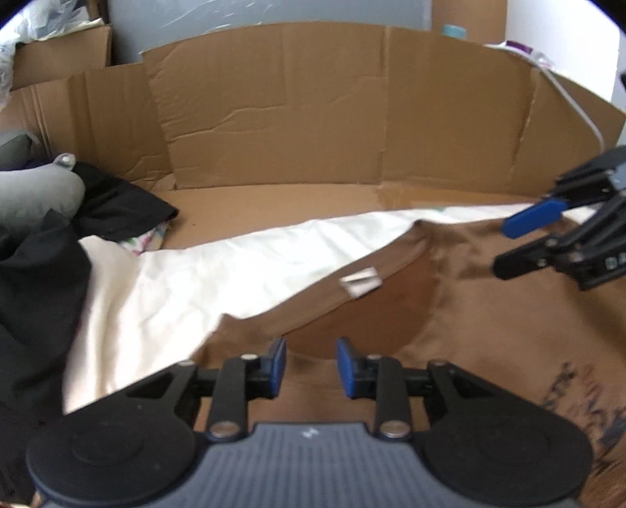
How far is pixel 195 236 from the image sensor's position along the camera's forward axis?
32.4 cm

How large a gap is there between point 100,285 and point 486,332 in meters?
0.342

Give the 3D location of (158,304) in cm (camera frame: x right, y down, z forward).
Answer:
(-14.7, 2.9, 24.9)

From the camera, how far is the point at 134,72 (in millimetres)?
251

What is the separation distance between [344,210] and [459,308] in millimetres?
172

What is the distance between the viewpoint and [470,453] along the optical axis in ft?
0.148

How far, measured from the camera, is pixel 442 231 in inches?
10.49

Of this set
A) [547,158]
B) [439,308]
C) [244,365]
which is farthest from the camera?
[547,158]

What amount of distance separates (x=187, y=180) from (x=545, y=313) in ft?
1.598

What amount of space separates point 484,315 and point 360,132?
285 mm

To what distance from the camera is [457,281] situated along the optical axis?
0.247 meters

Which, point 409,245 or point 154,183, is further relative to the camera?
point 154,183

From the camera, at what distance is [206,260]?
28.4cm

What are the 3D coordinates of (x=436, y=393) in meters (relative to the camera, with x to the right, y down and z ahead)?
(0.037, 0.035, 0.076)

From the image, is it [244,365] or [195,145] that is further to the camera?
[195,145]

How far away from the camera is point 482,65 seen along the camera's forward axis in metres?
0.237

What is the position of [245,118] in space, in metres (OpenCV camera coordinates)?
(-0.090, -0.212, 0.346)

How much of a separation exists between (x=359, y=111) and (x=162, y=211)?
29.2 cm

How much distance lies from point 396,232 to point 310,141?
19.1cm

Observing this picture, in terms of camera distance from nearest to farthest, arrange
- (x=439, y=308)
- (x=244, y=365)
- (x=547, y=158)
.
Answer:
(x=244, y=365) → (x=439, y=308) → (x=547, y=158)

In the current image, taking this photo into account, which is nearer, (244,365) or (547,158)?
(244,365)

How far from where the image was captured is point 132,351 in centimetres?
21.6

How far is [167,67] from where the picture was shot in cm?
26.1
